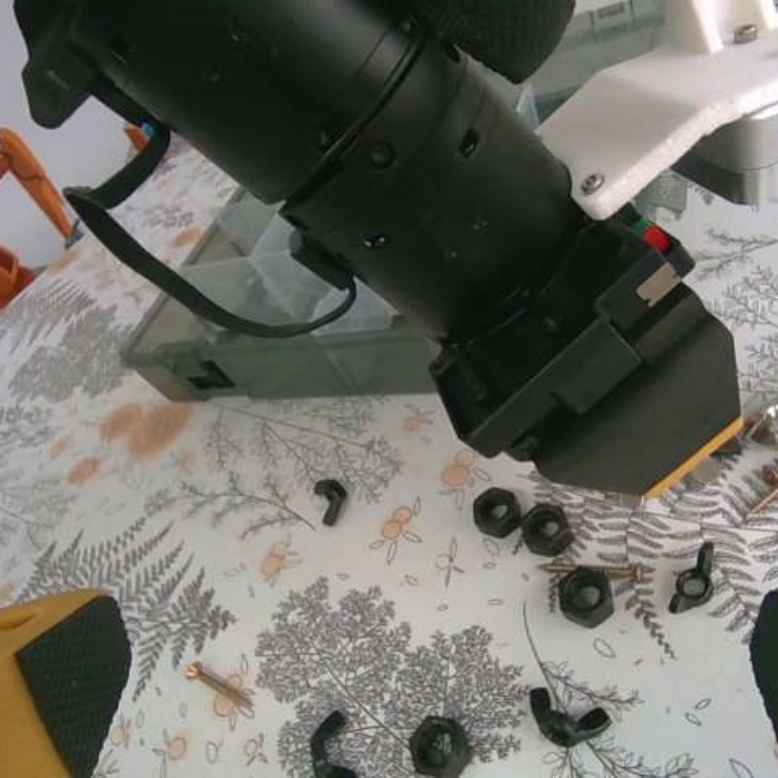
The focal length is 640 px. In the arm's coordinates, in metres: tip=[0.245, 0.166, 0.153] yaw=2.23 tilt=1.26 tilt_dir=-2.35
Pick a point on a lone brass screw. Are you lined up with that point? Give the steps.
Lone brass screw: at (218, 686)
Where the gripper would land if lowered vertically: below the picture
Error right in the picture ≈ -0.152 m
Error up in the picture ≈ 0.053 m
Picture right, in the arm's axes = (cos(yaw), sin(yaw)) = (cos(2.23), sin(2.23)) = (-0.612, 0.790)
Picture up, in the arm's axes = (-sin(yaw), cos(yaw)) = (-0.790, -0.612)
Move = error right × picture right + error up × picture up = -0.152 × (-0.612, 0.790) + 0.053 × (-0.790, -0.612) = (0.051, -0.153) m
New position = tip + move = (0.245, 0.166) + (0.051, -0.153) = (0.296, 0.013) m
Length of the move = √(0.051² + (-0.153)²) = 0.161 m
Lined up (within 0.02 m)? 0.161 ≥ 0.02, so no
